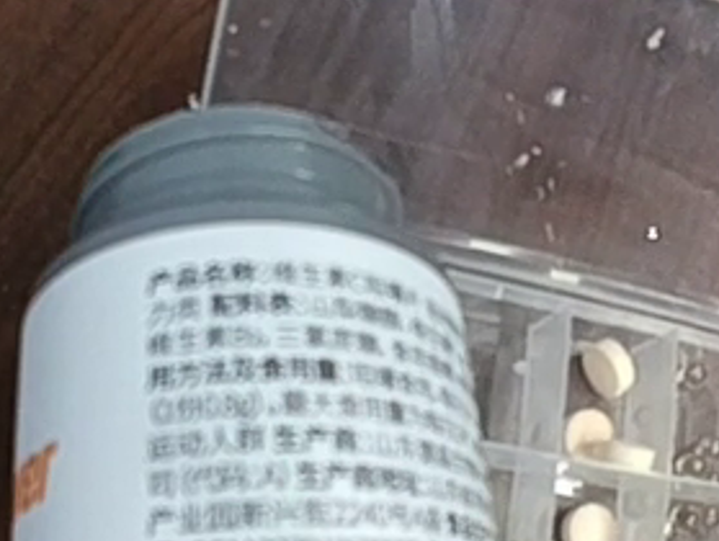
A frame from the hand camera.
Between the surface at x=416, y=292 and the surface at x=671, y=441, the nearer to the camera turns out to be the surface at x=416, y=292.
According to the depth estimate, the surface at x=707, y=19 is 0.15 metres from the camera.
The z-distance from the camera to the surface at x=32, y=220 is 0.17 metres.
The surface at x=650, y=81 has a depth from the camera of 0.15 metres.
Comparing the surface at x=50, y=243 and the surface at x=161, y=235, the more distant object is the surface at x=50, y=243.
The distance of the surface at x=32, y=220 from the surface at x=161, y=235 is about 0.10 metres.
